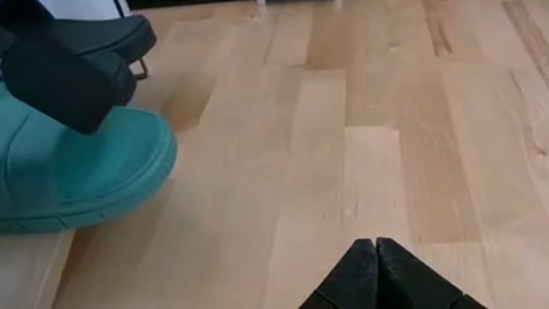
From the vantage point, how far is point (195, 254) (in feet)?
1.019

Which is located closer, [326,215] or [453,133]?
[326,215]

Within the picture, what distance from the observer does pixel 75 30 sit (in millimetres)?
454

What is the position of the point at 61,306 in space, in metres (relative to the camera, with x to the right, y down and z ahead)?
(-0.140, 0.101, 0.300)

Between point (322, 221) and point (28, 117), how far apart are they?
197 millimetres

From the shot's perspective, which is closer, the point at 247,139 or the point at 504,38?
the point at 247,139

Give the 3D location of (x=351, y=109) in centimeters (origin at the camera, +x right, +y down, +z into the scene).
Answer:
(7.3, -4.2, 41.0)

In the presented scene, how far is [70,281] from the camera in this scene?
12.39 inches

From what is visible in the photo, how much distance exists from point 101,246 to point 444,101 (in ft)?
1.031

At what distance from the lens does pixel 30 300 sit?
10.17 inches

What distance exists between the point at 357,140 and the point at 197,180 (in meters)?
0.139

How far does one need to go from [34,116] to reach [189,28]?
0.359m

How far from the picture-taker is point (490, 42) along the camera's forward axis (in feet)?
1.511

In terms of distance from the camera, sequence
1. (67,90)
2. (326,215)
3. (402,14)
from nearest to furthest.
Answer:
(67,90), (326,215), (402,14)

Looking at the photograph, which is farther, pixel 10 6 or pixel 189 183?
pixel 10 6

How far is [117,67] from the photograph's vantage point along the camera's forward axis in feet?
1.240

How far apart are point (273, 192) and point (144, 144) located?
0.101 meters

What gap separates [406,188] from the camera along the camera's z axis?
318mm

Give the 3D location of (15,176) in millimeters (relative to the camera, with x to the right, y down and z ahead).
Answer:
(-143, 13, 262)

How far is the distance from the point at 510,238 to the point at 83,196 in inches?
10.50

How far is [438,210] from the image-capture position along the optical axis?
0.296 m

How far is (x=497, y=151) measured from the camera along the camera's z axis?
329mm

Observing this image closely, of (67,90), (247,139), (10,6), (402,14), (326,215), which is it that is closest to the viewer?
(67,90)
